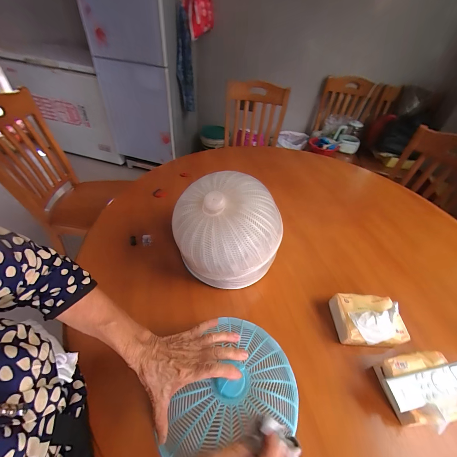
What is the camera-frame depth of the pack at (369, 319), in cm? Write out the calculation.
Opposite edges: (332, 319), (403, 320)
True size across the line of sight ≈ 15.3 cm
Size in pixels = √((403 - 332)² + (320 - 319)²) = 71 px
Focal length ≈ 230 px
Depth = focal length × true size / size in pixels = 230 × 15.3 / 71 = 49.6 cm
